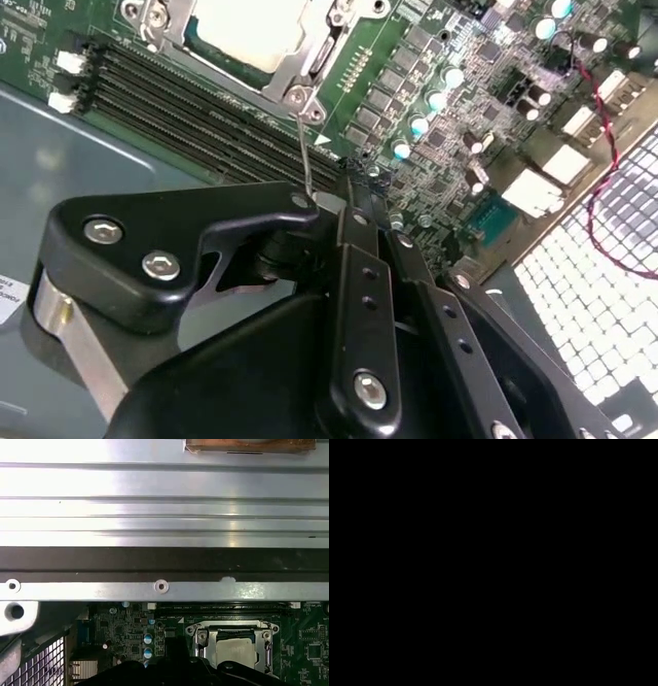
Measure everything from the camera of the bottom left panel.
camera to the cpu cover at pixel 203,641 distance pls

Around 8.4 in

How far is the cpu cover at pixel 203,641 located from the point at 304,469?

Around 9.6 in

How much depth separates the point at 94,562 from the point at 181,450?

Around 6.9 in

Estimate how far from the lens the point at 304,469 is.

Around 9.9 in

